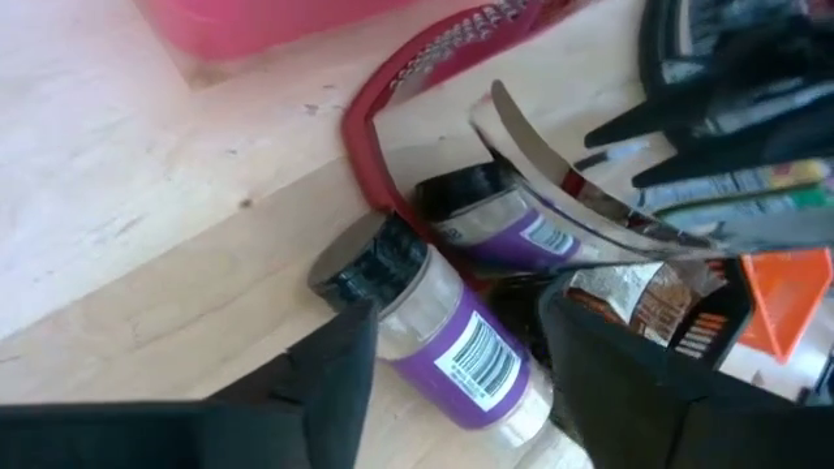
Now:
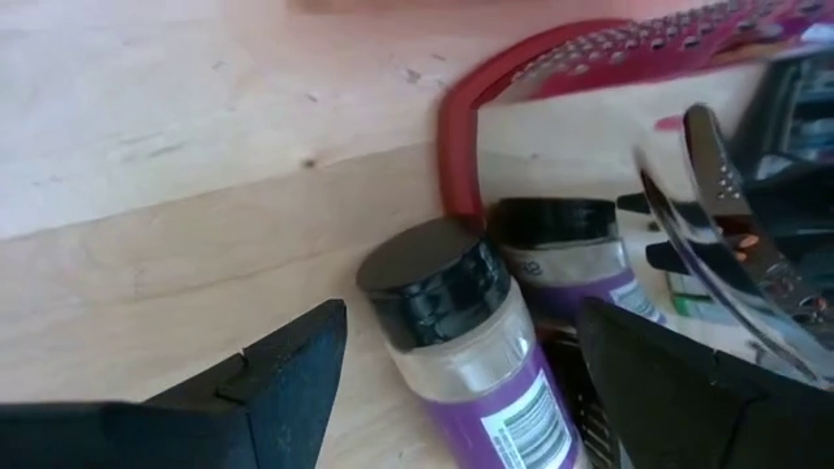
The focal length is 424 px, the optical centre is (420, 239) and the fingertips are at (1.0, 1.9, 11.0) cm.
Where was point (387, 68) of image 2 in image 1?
[287, 109]
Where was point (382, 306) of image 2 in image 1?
[329, 296]
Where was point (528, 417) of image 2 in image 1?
[473, 349]
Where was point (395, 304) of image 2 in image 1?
[337, 291]
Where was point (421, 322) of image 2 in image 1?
[359, 299]
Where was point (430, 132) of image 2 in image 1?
[339, 148]
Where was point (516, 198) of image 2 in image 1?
[429, 179]
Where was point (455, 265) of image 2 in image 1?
[371, 248]
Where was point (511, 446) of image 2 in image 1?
[466, 377]
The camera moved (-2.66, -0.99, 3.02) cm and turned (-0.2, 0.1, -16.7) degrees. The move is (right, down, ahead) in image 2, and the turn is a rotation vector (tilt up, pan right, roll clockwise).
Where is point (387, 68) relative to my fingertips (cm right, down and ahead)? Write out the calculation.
Same point in image 1: (287, 109)
Lens distortion: small
Without the rotation = (287, 109) rotated by (0.2, -0.1, 16.7) degrees = (329, 74)
Parallax in x = 329 - 387 = -58 px
Pixels from centre = 329 - 420 = -91 px
Depth = (focal length * move right - pixels from centre * move ahead) / parallax = (424 * (-2.66) - (-91) * 3.02) / (-58) = (-1127.84 - (-274.82)) / (-58) = -853.02 / (-58) = 14.7 cm
Right of the camera = (x - centre x) * depth / focal length = (387 - 420) * 14.7 / 424 = -1.1 cm
Down from the camera = (y - centre y) * depth / focal length = (68 - 239) * 14.7 / 424 = -5.9 cm
From the fingertips = (right, down, depth) - fingertips = (-1.1, -5.9, 14.7) - (1.0, 1.9, 11.0) = (-2.1, -7.8, 3.7) cm
Between the fingers? no
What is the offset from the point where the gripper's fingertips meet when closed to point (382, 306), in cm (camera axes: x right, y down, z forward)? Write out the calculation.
Same point in image 1: (329, 296)
Lens distortion: small
Without the rotation = (329, 296) rotated by (0.2, -0.1, 16.7) degrees = (316, 266)
Parallax in x = 316 - 382 = -66 px
Pixels from centre = 316 - 420 = -104 px
Depth = (focal length * move right - pixels from centre * move ahead) / parallax = (424 * (-2.66) - (-104) * 3.02) / (-66) = (-1127.84 - (-314.08)) / (-66) = -813.76 / (-66) = 12.3 cm
Right of the camera = (x - centre x) * depth / focal length = (382 - 420) * 12.3 / 424 = -1.1 cm
Down from the camera = (y - centre y) * depth / focal length = (306 - 239) * 12.3 / 424 = 1.9 cm
From the fingertips = (right, down, depth) - fingertips = (-1.1, 1.9, 12.3) - (1.0, 1.9, 11.0) = (-2.1, 0.0, 1.3) cm
Between the fingers? maybe
